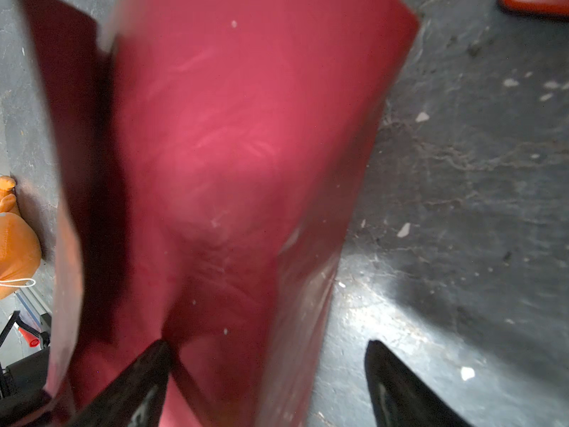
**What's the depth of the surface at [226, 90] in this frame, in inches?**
2.4 in

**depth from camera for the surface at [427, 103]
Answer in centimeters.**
10.2 cm

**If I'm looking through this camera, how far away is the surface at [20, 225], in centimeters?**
34.5 cm

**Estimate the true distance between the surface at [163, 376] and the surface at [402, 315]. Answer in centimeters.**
10.5 cm

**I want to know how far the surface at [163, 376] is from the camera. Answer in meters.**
0.084 m

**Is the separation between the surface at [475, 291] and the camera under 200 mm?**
yes

